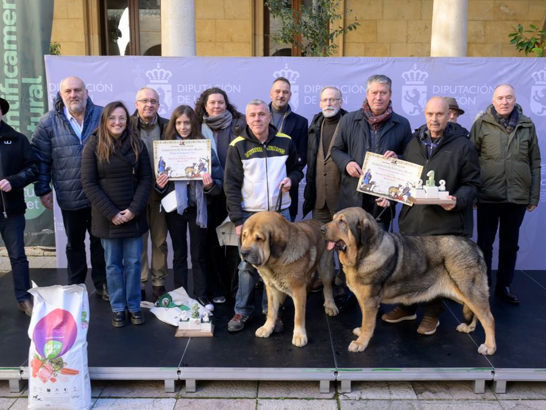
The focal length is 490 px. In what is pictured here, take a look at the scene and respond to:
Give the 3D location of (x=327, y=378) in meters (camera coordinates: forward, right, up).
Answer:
(3.94, 0.44, -1.39)

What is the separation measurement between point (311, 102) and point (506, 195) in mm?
2842

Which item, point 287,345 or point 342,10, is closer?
point 287,345

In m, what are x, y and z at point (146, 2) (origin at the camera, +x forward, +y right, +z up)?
(12.44, -3.18, 5.10)

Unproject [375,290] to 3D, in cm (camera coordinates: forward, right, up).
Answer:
(418, 88, -73)

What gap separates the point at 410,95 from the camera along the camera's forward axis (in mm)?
6659

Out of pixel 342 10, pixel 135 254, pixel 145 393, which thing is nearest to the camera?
pixel 145 393

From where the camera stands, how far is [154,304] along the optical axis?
5220 millimetres

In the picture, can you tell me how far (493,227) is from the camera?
540cm

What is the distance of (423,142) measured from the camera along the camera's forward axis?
4622 mm

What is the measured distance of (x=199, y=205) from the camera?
5.07m

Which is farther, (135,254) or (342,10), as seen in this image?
(342,10)

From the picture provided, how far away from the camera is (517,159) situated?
507cm

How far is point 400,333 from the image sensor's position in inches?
184

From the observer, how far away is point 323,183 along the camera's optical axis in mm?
5375

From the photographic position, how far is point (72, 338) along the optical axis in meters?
3.72

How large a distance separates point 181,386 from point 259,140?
2.31m

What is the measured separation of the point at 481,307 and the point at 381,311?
1.28m

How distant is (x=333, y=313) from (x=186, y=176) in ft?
6.79

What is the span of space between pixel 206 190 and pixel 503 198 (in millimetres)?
3116

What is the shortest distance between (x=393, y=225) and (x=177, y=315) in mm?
3473

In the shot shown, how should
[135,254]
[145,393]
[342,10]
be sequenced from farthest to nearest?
[342,10] > [135,254] > [145,393]

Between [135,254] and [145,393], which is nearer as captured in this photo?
[145,393]
